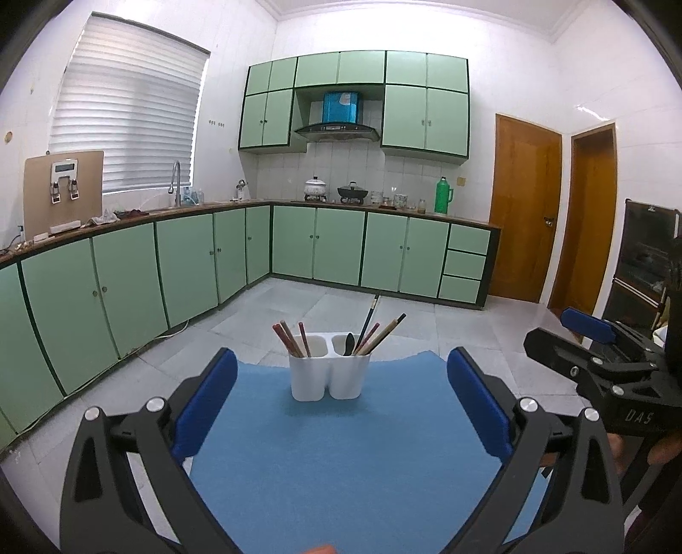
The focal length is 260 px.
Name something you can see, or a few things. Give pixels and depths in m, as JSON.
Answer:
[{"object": "blue mat", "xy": [341, 469], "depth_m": 0.332}, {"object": "black spoon", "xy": [349, 343], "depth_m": 0.501}, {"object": "white two-cup holder", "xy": [328, 369], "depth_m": 0.457}]

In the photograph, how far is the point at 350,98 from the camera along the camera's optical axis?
2.179 metres

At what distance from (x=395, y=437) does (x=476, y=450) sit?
15.9cm

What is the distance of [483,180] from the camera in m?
2.354

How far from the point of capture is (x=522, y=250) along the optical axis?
7.975 ft

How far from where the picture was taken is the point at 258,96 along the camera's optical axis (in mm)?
2254

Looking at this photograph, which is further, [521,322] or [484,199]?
[484,199]

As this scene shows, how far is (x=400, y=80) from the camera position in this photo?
1.861 metres

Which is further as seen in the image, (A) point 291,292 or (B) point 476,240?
(A) point 291,292

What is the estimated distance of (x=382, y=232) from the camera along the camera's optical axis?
226.2 cm

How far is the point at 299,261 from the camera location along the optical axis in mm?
2579

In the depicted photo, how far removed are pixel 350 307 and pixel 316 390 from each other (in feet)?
5.466

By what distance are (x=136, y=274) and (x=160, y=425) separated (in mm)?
1506

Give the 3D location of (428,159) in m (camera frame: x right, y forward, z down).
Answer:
(0.891, 2.415, -1.237)

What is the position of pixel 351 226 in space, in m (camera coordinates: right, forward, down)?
(0.079, 2.327, -0.471)

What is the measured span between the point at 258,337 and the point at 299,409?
1229mm

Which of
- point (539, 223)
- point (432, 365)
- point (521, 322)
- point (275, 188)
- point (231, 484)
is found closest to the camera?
point (231, 484)

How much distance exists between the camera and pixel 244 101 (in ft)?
7.571
